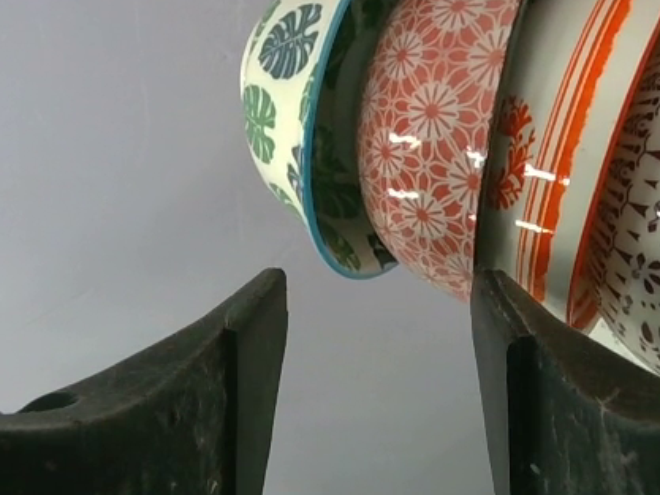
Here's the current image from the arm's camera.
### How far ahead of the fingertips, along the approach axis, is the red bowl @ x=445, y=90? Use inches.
The red bowl @ x=445, y=90 is 1.2 in ahead.

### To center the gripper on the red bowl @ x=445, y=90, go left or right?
Right, that's it.

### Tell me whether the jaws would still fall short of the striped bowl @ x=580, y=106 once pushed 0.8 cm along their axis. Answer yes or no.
Yes

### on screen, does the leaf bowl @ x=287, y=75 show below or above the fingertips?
The leaf bowl @ x=287, y=75 appears above the fingertips in the photo.

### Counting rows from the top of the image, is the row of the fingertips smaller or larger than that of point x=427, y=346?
The row number is smaller for the fingertips.

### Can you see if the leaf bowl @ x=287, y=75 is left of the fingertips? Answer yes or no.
Yes

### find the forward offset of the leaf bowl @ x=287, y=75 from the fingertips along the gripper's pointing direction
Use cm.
Approx. 5.0 cm.

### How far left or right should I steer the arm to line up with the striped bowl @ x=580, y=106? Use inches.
Approximately 1.7 in to the right.

